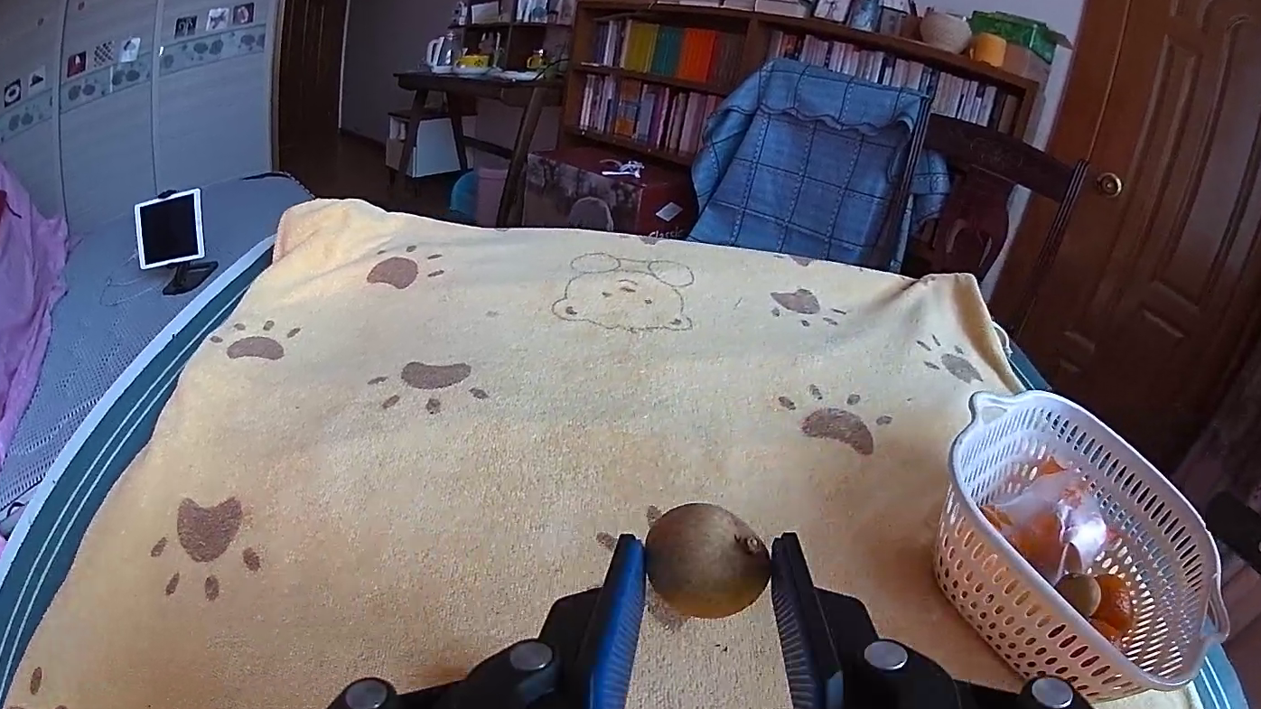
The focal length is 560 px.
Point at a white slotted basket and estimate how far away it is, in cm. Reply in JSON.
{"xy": [1162, 547], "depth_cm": 23.9}
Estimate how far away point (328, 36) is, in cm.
331.4
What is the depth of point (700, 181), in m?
1.39
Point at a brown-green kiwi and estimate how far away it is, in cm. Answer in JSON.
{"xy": [710, 568], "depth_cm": 12.0}
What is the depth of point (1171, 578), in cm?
22.4
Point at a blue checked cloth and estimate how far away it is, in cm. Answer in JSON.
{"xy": [805, 148], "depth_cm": 124.3}
